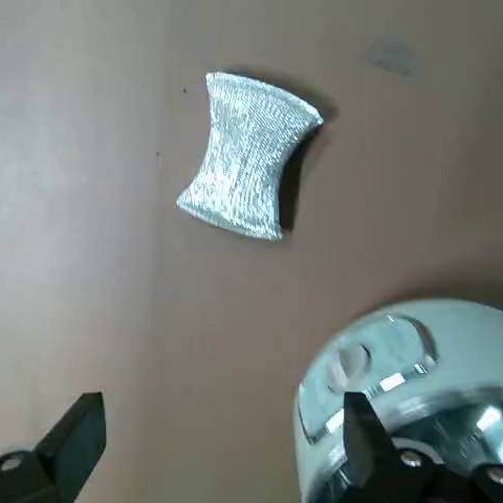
In this wrist-cam shot, should you move up or down to point straight at the silver metallic sponge? Up.
Estimate how far the silver metallic sponge sits to the left or right of the gripper tips. (Unit: centimetres) 0.7 centimetres to the right.
Advance the TCP 40 centimetres along its approach direction: would it remain short of the silver metallic sponge? Nope.
